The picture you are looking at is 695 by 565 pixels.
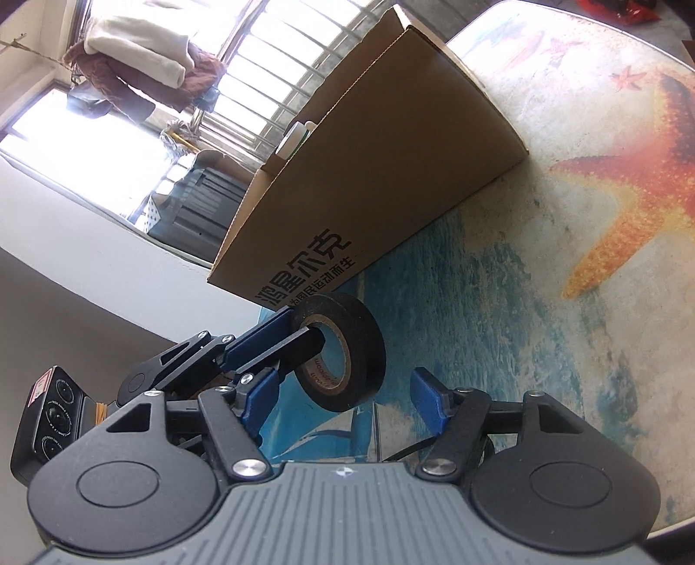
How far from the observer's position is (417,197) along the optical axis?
0.208m

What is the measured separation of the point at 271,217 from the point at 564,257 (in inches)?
7.75

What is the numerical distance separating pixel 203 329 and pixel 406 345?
2.943ft

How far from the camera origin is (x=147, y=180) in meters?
1.550

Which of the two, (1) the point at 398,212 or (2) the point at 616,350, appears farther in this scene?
(1) the point at 398,212

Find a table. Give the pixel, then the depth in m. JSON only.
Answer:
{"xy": [542, 270], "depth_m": 0.137}

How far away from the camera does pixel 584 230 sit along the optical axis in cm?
12.2

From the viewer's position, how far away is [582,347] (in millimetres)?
106

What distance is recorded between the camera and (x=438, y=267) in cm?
20.2

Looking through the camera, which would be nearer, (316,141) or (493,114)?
(493,114)

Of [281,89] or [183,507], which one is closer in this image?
[183,507]

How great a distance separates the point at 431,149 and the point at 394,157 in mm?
24

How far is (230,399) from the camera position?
0.092 metres

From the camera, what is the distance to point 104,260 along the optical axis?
0.792 meters

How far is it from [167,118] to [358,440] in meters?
2.089

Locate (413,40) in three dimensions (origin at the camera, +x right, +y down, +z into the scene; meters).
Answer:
(0.034, -0.127, 0.121)

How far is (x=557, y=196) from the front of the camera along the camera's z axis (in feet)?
0.465

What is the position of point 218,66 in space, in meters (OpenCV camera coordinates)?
(-0.539, -0.975, 1.044)
